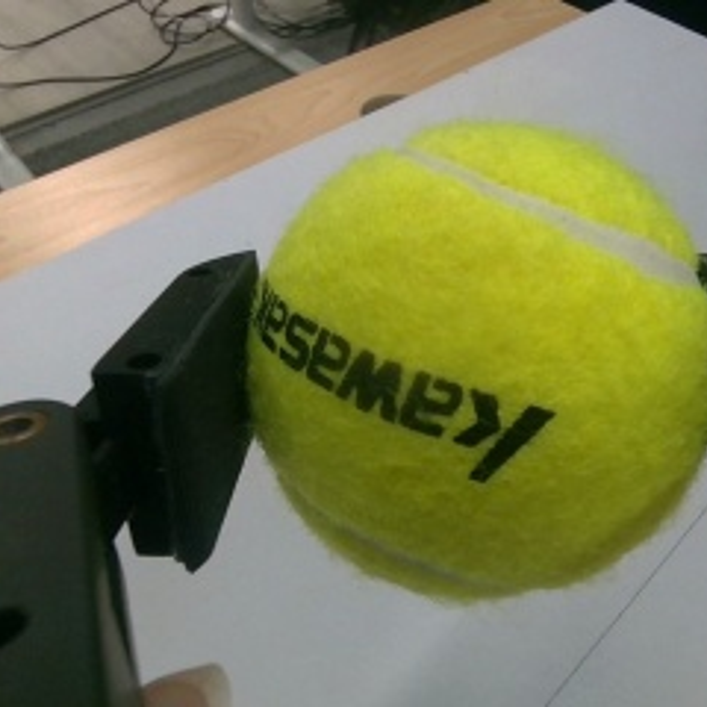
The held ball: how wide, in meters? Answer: 0.068 m wide.
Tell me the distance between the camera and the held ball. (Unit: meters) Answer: I'd say 0.079 m.
